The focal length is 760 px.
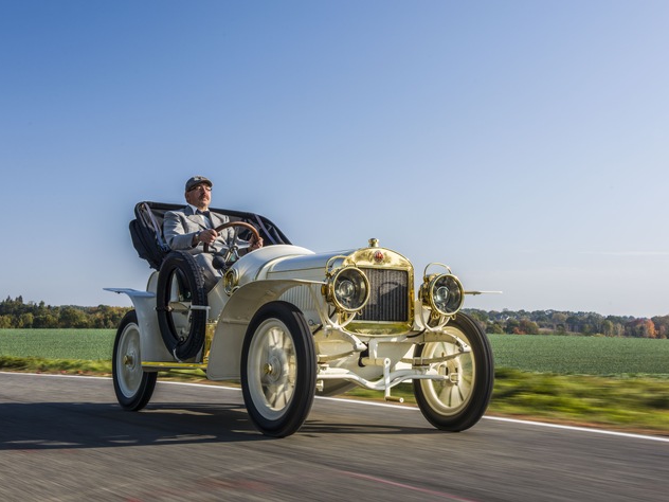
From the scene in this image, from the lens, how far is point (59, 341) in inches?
1678

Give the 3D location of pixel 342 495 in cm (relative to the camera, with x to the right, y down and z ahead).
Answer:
(4, 122, 379)

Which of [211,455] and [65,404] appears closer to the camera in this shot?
[211,455]

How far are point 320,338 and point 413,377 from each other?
830 mm

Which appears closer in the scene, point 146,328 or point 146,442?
point 146,442

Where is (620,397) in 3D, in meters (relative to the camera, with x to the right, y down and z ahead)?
(3.24, 1.66, 8.57)

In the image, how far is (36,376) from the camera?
506 inches

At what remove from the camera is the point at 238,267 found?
7.16 metres

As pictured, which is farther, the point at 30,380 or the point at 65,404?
the point at 30,380

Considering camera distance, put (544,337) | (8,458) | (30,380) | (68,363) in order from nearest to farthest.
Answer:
(8,458), (30,380), (68,363), (544,337)

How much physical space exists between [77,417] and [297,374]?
282 cm

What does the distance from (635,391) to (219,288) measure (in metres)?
5.04

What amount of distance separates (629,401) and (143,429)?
525 cm

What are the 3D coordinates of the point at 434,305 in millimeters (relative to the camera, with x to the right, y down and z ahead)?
(820, 448, 6218)

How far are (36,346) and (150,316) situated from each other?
106 feet

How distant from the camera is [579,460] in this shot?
4.85 metres

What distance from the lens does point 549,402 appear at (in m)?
8.47

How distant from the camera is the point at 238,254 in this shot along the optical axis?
26.0 ft

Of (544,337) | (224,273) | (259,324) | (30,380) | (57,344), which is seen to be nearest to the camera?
(259,324)

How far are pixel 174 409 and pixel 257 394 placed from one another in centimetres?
241

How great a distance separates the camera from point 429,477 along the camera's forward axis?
13.9 ft

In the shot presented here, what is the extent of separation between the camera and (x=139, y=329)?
7.84m

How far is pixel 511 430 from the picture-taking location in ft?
20.7
